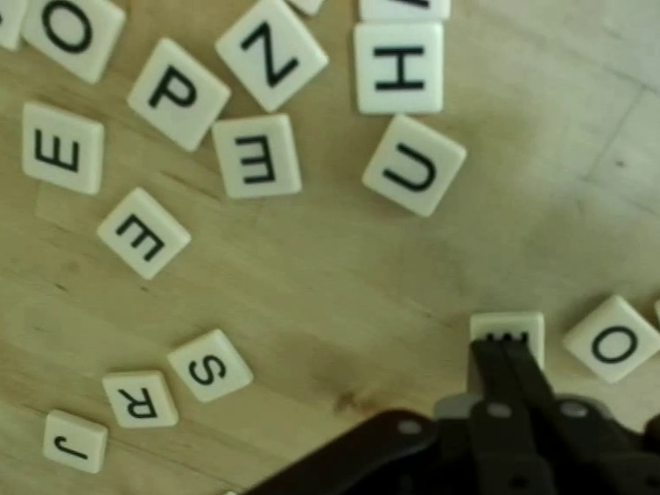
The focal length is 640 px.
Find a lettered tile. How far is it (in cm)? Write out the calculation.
Pixel: (614, 340)
Opposite edges: (586, 365), (642, 317)
Size in pixels = √((642 − 586)² + (365 − 317)²) = 74 px
Physical size ≈ 1.9 cm
Depth = focal length × physical size ÷ size in pixels = 640 × 1.9 ÷ 74 = 16.4 cm
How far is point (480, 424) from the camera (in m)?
0.12
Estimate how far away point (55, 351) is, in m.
0.20
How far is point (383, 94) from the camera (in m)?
0.14
